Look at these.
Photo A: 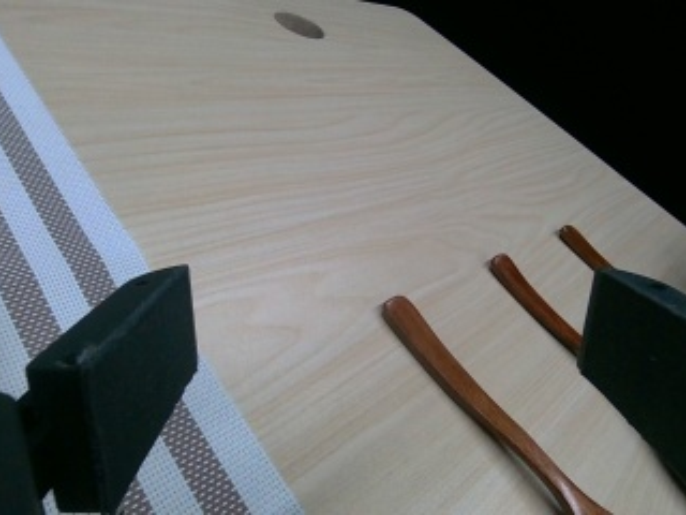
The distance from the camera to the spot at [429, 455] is 0.180 m.
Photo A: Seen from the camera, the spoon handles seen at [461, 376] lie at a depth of 0.205 m.
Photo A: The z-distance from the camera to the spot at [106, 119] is 0.241 m.
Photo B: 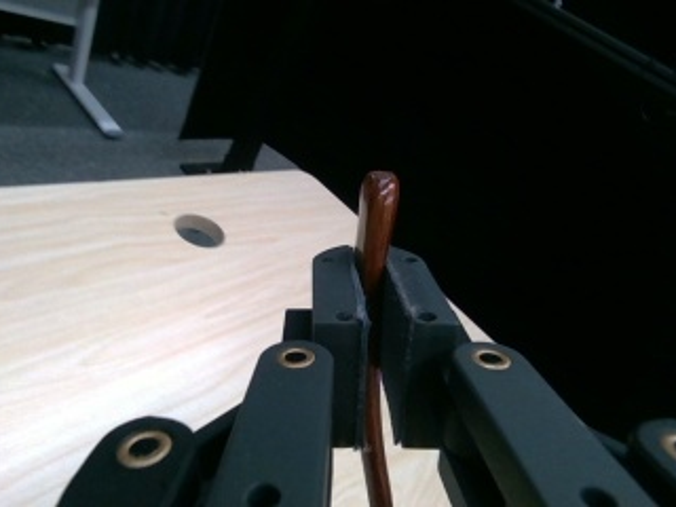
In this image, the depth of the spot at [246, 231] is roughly 0.480 m.
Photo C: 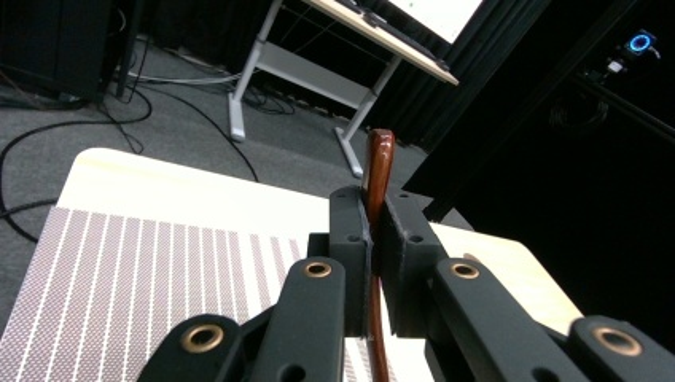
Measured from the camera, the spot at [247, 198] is 0.403 m away.
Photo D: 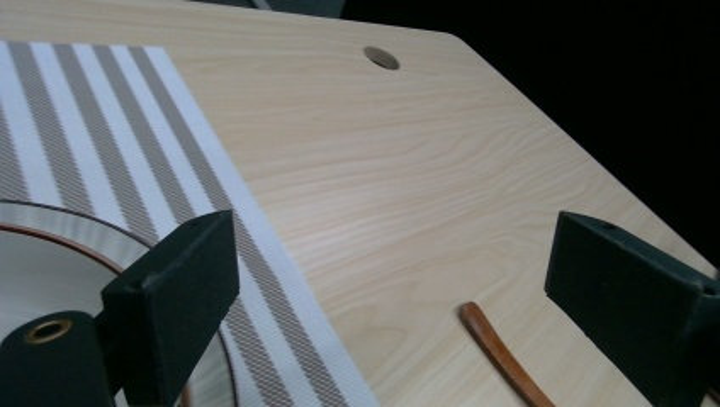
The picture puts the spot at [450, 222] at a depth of 0.302 m.
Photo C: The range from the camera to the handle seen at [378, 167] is 0.096 m.
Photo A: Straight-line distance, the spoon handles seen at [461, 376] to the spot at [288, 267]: 0.093 m.
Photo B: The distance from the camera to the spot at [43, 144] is 1.485 m.
